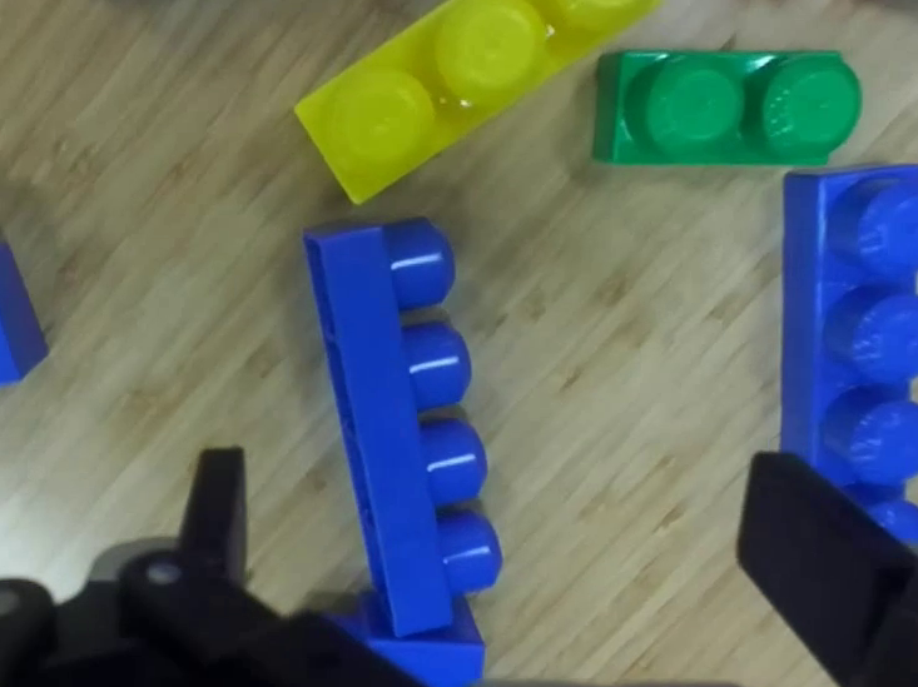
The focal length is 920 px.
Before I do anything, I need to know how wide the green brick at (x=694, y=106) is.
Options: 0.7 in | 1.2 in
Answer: 1.2 in
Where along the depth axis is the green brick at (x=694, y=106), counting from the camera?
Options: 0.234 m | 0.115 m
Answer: 0.234 m
